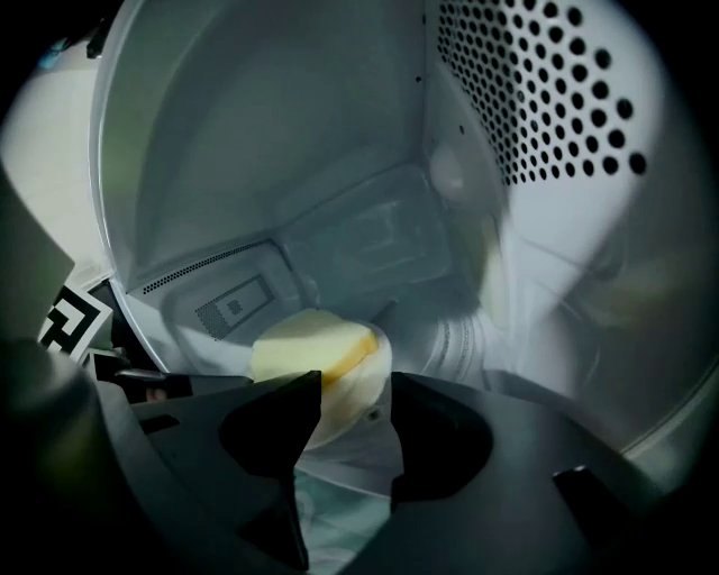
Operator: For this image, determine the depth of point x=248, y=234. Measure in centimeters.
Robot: 23.2 centimeters or so.
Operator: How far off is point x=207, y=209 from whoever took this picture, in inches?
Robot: It's 5.3 inches away.
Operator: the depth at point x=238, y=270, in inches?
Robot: The camera is 9.5 inches from point x=238, y=270.
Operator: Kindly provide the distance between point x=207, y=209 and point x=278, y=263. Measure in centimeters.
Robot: That's roughly 17.3 centimeters.
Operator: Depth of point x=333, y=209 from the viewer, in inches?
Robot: Around 10.0 inches.
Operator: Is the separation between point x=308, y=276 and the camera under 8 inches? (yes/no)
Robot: No
